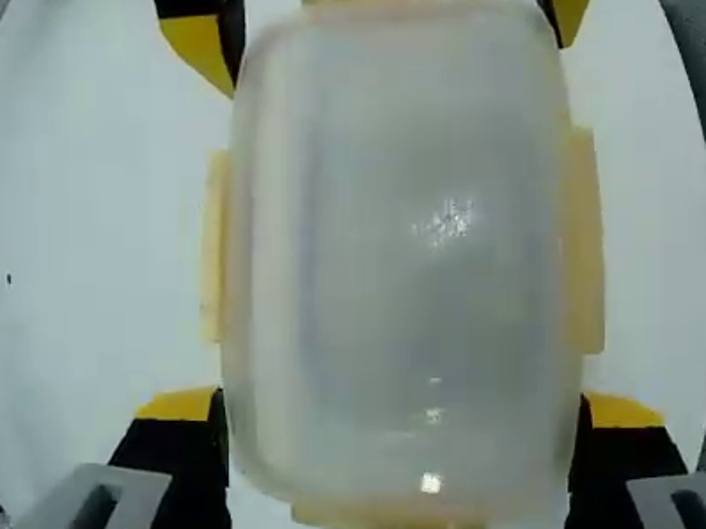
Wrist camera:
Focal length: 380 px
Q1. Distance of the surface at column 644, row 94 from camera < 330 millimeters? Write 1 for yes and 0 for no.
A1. 1

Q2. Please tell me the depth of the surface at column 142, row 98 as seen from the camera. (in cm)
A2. The camera is 22.7 centimeters from the surface at column 142, row 98.

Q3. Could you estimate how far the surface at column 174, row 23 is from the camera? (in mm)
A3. Around 86 millimeters.

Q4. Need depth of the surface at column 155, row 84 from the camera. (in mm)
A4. Roughly 224 millimeters.

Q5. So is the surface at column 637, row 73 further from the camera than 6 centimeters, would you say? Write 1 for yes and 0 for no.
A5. 1

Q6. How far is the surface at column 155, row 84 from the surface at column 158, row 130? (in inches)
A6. It's about 1.7 inches.

